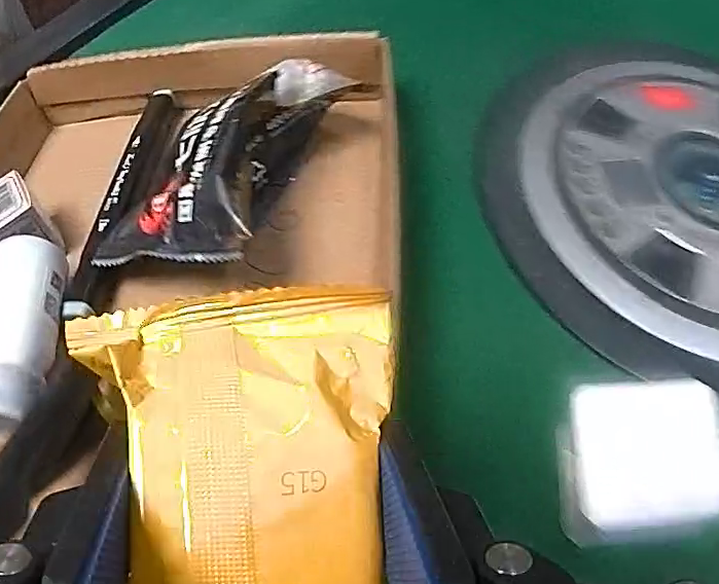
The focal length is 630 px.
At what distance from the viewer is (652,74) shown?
1.009 feet

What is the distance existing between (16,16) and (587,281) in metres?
1.915

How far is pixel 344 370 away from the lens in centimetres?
11.2

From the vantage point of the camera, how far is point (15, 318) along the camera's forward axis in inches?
7.99

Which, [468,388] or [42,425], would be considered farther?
[468,388]

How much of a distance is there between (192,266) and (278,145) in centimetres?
6.3

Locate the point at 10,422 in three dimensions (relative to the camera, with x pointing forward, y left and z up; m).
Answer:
(0.191, 0.117, -0.045)

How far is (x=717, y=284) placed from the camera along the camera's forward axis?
227mm

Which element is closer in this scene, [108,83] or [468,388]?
[468,388]

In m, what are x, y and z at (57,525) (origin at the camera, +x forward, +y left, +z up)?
(0.082, 0.043, -0.035)

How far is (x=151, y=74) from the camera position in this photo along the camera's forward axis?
0.299 m

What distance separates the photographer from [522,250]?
9.67 inches

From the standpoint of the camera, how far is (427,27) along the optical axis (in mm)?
348

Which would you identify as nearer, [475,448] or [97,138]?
[475,448]

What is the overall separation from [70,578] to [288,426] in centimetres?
4.6

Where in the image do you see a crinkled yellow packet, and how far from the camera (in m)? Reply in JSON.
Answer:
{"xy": [256, 479], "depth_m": 0.103}

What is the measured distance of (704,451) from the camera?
16.6 cm

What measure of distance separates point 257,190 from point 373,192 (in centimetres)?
4.9
